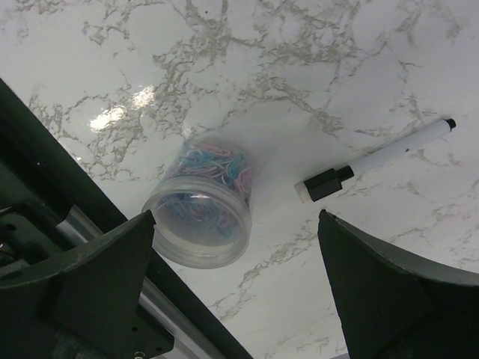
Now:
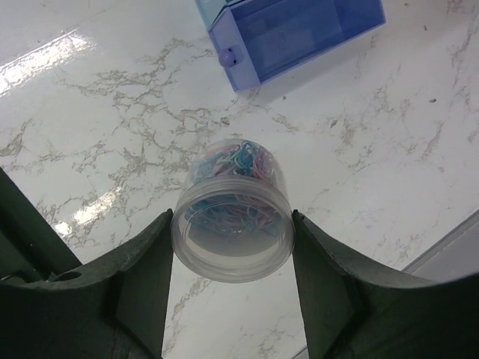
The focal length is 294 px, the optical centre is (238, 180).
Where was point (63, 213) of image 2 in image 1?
[75, 121]
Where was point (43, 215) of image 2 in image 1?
[44, 121]
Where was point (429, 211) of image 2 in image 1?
out of view
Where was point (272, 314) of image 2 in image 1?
hidden
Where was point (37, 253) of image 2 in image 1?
[47, 179]
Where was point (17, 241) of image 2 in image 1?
[11, 158]
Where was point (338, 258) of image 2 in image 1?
on the gripper
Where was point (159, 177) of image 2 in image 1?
[251, 72]
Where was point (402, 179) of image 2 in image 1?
out of view
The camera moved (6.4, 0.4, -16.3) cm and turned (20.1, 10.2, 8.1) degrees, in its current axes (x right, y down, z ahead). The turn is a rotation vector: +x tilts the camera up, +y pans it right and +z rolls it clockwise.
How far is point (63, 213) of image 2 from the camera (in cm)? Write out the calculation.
In image 1: (75, 121)
Lens distortion: small
With the camera's turn undone = (75, 121) rotated by (-20.1, -10.2, -8.1) degrees = (-3, 255)
Disparity in x = -3 - 63 = -66 px
Pixels from centre = -3 - 238 = -241 px
Depth = (focal length * move right - pixels from centre * move ahead) / disparity = (294 * 6.4 - (-241) * (-16.3)) / (-66) = (1881.6 - 3928.3) / (-66) = -2046.7 / (-66) = 31.0 cm
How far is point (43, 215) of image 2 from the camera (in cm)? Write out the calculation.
In image 1: (44, 121)
Lens distortion: small
With the camera's turn undone = (44, 121) rotated by (-20.1, -10.2, -8.1) degrees = (-44, 261)
Disparity in x = -44 - 43 = -87 px
Pixels from centre = -44 - 238 = -282 px
Depth = (focal length * move right - pixels from centre * move ahead) / disparity = (294 * 6.4 - (-282) * (-16.3)) / (-87) = (1881.6 - 4596.6) / (-87) = -2715 / (-87) = 31.2 cm
